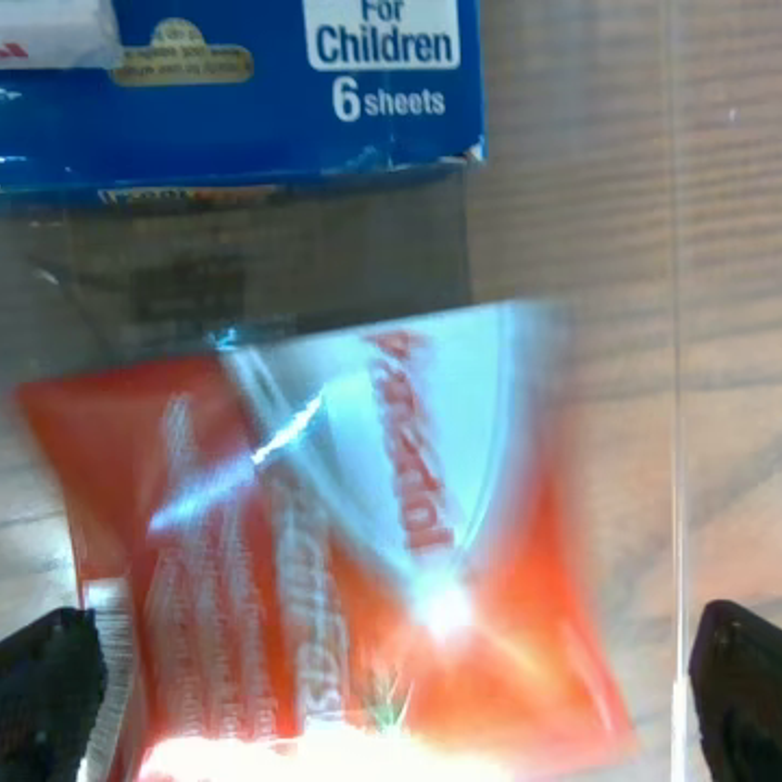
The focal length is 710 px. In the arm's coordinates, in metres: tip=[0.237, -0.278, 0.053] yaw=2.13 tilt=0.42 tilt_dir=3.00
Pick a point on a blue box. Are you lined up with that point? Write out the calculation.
Blue box: pixel (55, 137)
Spot straight below the gripper: (296, 505)
Gap right in the image ≈ -0.041 m
Gap up in the image ≈ 0.070 m
Image right, in the arm's axes = (cos(yaw), sin(yaw)) = (cos(2.13), sin(2.13)) = (-0.531, 0.848)
Image up, in the arm's axes = (-sin(yaw), cos(yaw)) = (-0.848, -0.531)
Move = gap right × image right + gap up × image up = -0.041 × (-0.531, 0.848) + 0.070 × (-0.848, -0.531) = (-0.038, -0.072) m
Goal = tip + move = (0.237, -0.278) + (-0.038, -0.072) = (0.199, -0.350) m
Length of the move = √((-0.038)² + (-0.072)²) = 0.081 m
Lined up (within 0.02 m)? 0.081 ≥ 0.02, so no
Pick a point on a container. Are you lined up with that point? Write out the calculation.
Container: pixel (711, 194)
Spot straight below the gripper: (296, 505)
Gap right in the image ≈ 0.099 m
Gap up in the image ≈ 0.072 m
Image right, in the arm's axes = (cos(yaw), sin(yaw)) = (cos(2.13), sin(2.13)) = (-0.531, 0.848)
Image up, in the arm's axes = (-sin(yaw), cos(yaw)) = (-0.848, -0.531)
Move = gap right × image right + gap up × image up = 0.099 × (-0.531, 0.848) + 0.072 × (-0.848, -0.531) = (-0.114, 0.046) m
Goal = tip + move = (0.237, -0.278) + (-0.114, 0.046) = (0.123, -0.232) m
Length of the move = √((-0.114)² + 0.046²) = 0.123 m
Lined up (within 0.02 m)? 0.123 ≥ 0.02, so no
